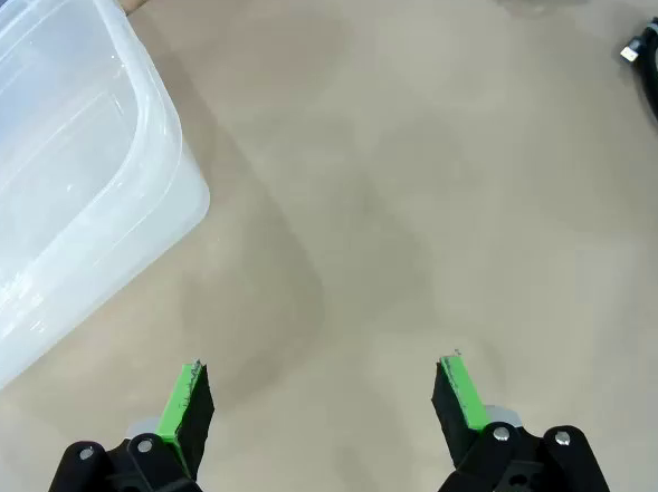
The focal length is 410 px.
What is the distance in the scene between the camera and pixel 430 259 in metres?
0.240

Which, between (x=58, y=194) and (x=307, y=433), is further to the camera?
(x=58, y=194)

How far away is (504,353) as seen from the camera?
22.7cm

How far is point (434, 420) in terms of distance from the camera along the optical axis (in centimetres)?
22.5

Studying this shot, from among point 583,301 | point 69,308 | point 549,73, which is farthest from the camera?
point 549,73

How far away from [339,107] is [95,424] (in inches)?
11.32

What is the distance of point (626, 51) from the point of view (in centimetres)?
23.5

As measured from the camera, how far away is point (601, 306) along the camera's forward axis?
224 mm

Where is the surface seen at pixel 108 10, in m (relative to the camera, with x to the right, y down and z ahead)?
(-0.110, -0.120, 0.158)

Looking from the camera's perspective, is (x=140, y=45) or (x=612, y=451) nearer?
(x=140, y=45)

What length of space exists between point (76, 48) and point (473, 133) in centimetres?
29.9

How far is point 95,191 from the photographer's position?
259mm

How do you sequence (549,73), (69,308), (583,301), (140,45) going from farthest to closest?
(549,73) → (583,301) → (69,308) → (140,45)

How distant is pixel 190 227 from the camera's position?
9.62 inches

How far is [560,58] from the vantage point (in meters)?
0.252

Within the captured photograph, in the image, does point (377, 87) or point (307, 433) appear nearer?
point (307, 433)

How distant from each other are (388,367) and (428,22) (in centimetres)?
24.5

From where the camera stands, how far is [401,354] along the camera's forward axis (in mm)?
233

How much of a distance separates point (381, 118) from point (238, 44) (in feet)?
0.416

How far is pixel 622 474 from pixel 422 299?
0.685 feet

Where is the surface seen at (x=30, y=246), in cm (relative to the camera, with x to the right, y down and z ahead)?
(-23.8, -0.2, 26.1)

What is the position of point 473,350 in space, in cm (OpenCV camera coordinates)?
(8.7, 6.3, 22.9)

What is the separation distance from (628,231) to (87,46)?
16.56 inches
